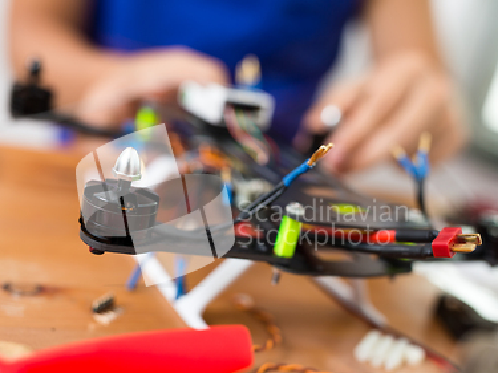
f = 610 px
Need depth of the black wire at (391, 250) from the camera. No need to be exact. 22 cm
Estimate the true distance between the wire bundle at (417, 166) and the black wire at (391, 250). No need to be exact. 9 cm
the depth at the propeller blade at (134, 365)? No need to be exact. 17 cm
